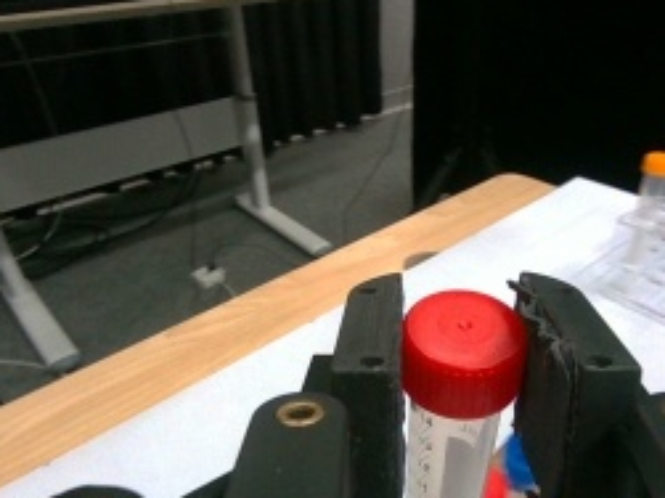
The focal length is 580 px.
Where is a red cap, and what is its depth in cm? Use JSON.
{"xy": [464, 337], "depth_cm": 8.5}
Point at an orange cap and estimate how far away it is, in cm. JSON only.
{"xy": [661, 162], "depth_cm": 41.6}
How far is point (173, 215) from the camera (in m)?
1.95
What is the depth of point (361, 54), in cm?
253.5
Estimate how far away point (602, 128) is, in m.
1.18
